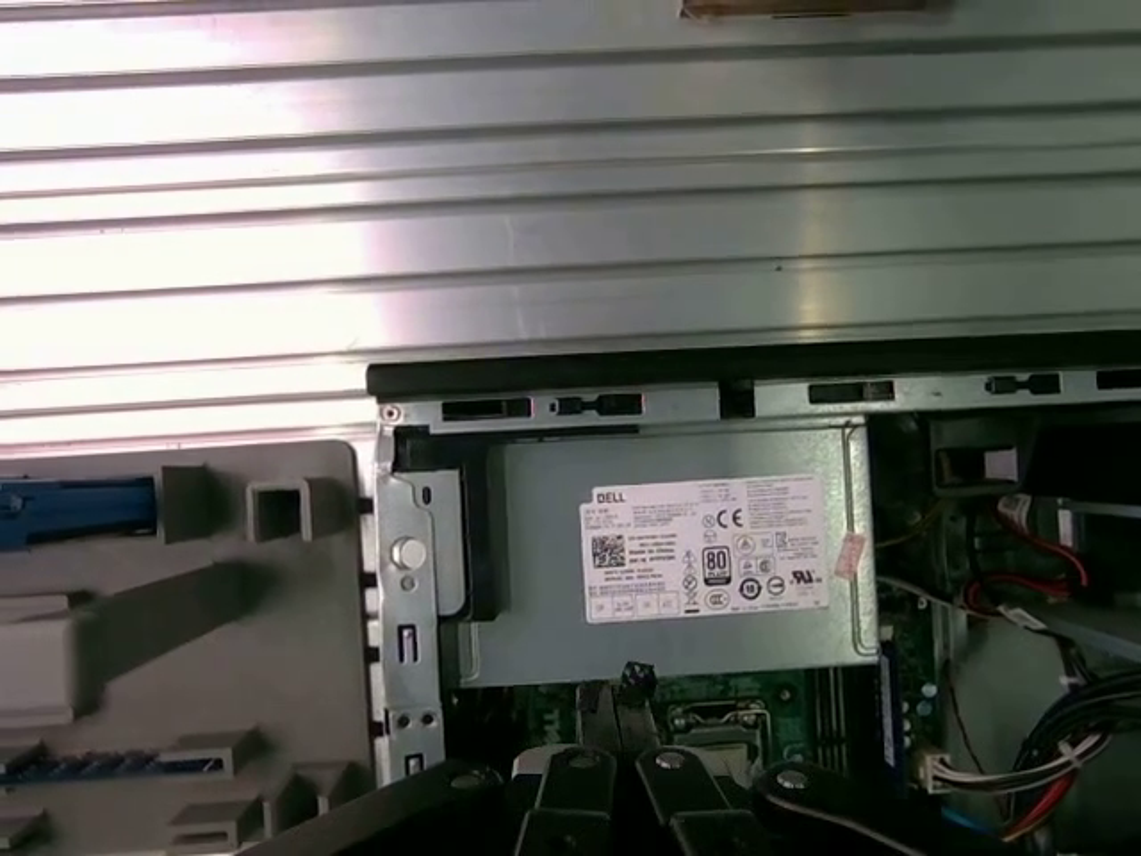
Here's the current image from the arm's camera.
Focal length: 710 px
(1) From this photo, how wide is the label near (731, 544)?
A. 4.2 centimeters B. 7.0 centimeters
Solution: A. 4.2 centimeters
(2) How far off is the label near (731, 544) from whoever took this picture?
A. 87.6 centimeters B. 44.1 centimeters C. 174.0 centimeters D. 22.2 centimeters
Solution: D. 22.2 centimeters
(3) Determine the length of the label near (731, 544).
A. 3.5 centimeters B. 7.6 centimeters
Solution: B. 7.6 centimeters
